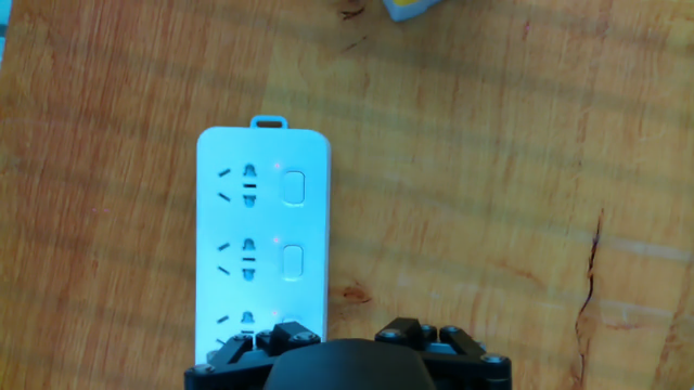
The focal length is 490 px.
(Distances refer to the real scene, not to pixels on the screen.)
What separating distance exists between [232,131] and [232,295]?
0.306ft

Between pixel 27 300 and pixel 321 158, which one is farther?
pixel 27 300

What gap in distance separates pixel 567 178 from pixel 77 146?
0.303 meters

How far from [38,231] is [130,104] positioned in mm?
101

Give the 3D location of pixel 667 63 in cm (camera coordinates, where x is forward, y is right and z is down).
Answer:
(29.0, 18.7, -8.2)

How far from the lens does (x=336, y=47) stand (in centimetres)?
29.7

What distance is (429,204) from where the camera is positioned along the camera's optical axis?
0.303 meters

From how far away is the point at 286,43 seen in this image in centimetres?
29.8

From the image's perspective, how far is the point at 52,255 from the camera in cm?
31.3

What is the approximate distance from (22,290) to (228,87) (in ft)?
0.615

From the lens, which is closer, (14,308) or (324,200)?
(324,200)

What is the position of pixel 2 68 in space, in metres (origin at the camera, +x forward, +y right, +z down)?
(0.305, -0.218, -0.083)

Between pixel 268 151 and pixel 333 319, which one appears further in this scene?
pixel 333 319

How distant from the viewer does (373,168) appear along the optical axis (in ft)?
0.993

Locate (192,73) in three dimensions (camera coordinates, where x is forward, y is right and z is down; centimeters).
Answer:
(30.1, -9.7, -7.9)

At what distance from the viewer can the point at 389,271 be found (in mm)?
307

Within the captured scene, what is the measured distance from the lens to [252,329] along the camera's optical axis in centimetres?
28.3

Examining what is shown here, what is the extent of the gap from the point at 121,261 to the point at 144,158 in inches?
2.65

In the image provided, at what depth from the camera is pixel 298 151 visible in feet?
0.900

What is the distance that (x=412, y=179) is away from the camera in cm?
30.2

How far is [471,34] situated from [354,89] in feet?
0.252
